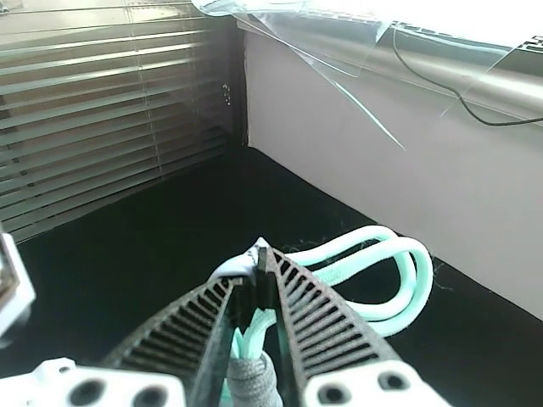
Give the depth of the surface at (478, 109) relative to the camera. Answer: 46.7 centimeters
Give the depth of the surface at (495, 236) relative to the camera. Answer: 53.4 centimeters
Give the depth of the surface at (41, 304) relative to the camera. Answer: 57.4 centimeters
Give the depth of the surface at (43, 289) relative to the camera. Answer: 60.4 centimeters
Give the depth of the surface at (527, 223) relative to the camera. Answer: 49.0 centimeters
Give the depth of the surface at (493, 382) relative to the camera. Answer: 46.4 centimeters
